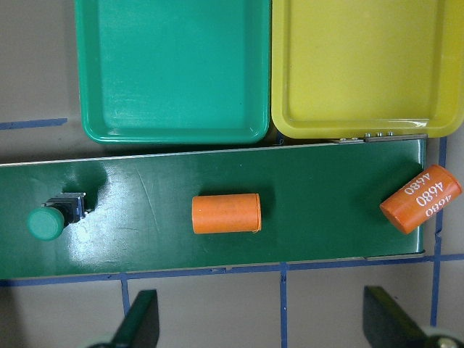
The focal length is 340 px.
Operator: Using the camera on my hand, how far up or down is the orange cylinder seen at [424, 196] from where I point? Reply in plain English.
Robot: In the end effector frame, the vertical misalignment between the approach axis and the orange cylinder seen at [424, 196] is 0.5cm up.
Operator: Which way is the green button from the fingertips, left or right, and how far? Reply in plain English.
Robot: The left/right gap between the gripper fingers and the green button measures 21.5cm left.
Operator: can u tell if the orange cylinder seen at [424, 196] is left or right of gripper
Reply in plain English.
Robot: With respect to the fingers, the orange cylinder seen at [424, 196] is located on the right.
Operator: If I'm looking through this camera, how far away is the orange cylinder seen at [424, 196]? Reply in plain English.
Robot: The depth of the orange cylinder seen at [424, 196] is 40.1cm.
